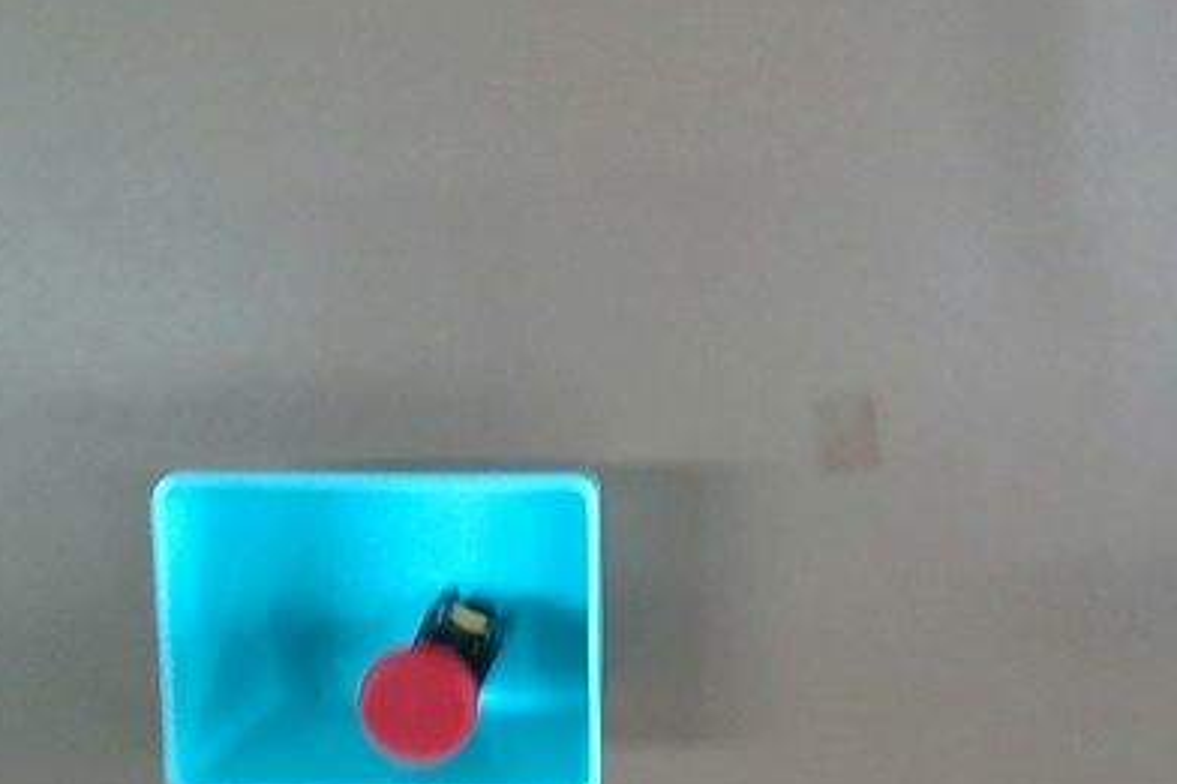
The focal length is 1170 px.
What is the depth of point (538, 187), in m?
0.431
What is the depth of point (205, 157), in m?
0.431
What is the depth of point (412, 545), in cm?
44.5
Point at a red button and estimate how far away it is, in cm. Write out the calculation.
Location: (415, 695)
Opposite edges: (417, 644), (417, 764)
Span in pixels = 764 − 644 = 120 px
True span ≈ 3.9 cm
Depth = focal length × true span / span in pixels = 1170 × 3.9 / 120 = 38.0 cm
